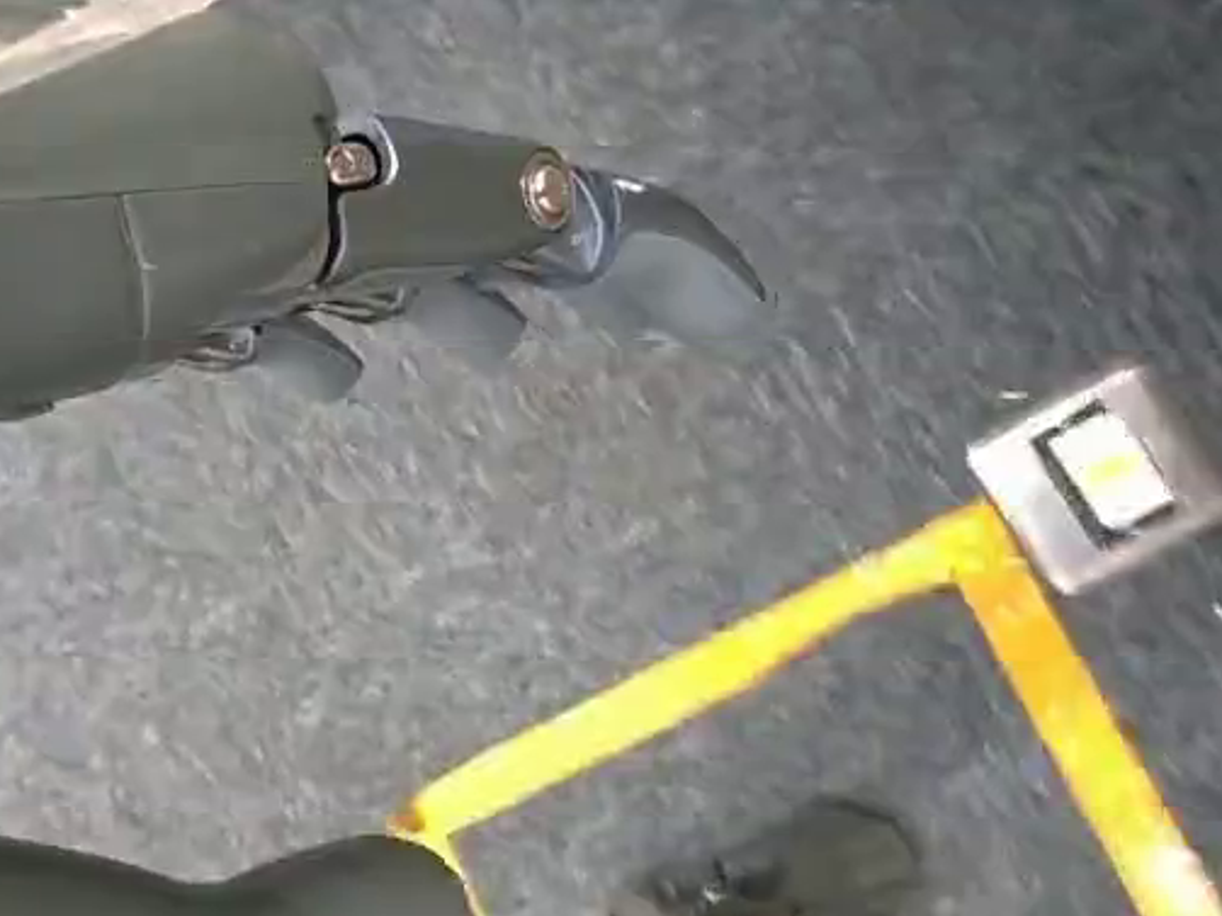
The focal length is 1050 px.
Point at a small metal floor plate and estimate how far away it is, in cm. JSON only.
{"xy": [1099, 477], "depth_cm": 70.3}
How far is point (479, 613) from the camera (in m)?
0.898
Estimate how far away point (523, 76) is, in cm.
85.0
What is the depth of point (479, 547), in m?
0.893
